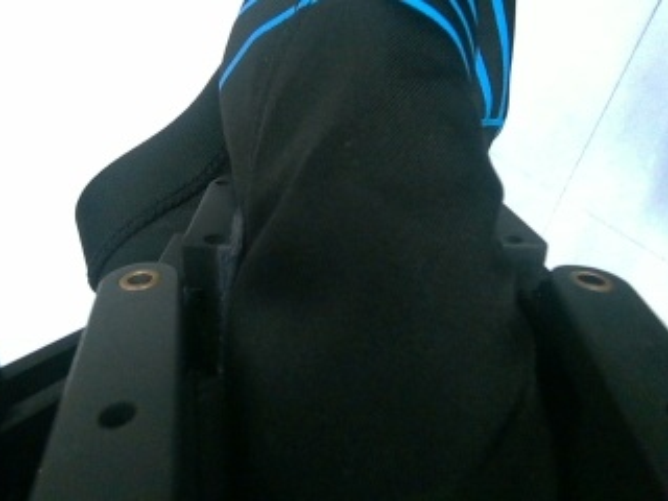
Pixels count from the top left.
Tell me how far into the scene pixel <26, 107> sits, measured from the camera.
254 mm
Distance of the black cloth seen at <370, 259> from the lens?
74 mm
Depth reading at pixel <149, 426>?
49 mm
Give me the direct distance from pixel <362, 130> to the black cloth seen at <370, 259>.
25 mm
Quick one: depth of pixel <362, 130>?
83 mm
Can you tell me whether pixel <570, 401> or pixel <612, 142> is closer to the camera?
pixel <570, 401>
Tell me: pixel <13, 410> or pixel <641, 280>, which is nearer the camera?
pixel <13, 410>
